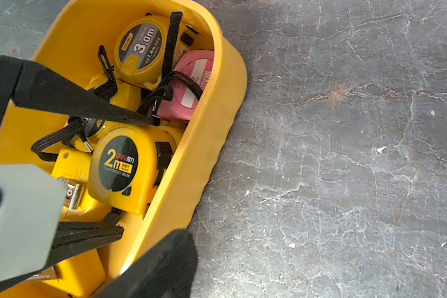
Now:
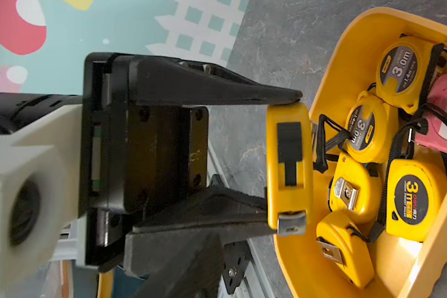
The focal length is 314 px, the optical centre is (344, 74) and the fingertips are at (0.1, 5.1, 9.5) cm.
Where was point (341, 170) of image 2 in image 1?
[61, 168]
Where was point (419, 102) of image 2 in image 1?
[163, 77]
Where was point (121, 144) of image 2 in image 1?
out of view
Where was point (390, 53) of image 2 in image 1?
[132, 31]
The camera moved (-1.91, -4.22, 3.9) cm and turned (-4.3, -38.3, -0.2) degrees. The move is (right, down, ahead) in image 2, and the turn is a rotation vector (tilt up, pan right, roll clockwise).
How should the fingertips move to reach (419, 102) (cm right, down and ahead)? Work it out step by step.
In image 1: (163, 77)
Lens distortion: small
With the camera's turn undone = (163, 77) rotated by (4.3, 38.3, 0.2) degrees = (390, 53)
Parallax in y = 53 - 102 = -49 px
Pixels from centre = 53 - 74 = -21 px
Depth = (focal length × move down - pixels from centre × move ahead) / parallax = (314 × (-4.22) - (-21) × 3.9) / (-49) = (-1325.08 - (-81.9)) / (-49) = -1243.18 / (-49) = 25.4 cm
Right of the camera ≈ 6.1 cm
Down from the camera ≈ 2.1 cm
Offset = (right, down, depth) - fingertips = (6.1, 2.1, 25.4) - (0.1, 5.1, 9.5) = (6.0, -3.0, 15.9) cm
Between the fingers? no
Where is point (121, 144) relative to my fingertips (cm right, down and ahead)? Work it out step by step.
In image 1: out of view, so can't triangulate
Depth ≈ 15.0 cm
Right of the camera ≈ -10.7 cm
Down from the camera ≈ 3.1 cm
Offset = (right, down, depth) - fingertips = (-10.7, 3.1, 15.0) - (0.1, 5.1, 9.5) = (-10.8, -2.0, 5.5) cm
Between the fingers? no
